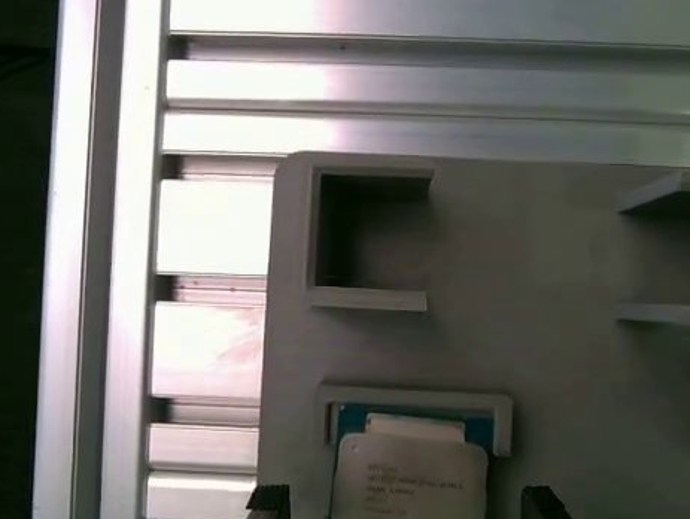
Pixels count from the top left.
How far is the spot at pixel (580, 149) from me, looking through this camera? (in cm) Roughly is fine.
19 cm
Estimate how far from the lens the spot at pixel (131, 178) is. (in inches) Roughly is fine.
8 in
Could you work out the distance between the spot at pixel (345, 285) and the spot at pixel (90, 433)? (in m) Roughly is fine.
0.10 m
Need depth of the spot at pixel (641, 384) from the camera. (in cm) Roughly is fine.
18 cm
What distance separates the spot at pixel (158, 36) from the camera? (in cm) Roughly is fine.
20 cm
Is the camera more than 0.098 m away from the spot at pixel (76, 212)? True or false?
true
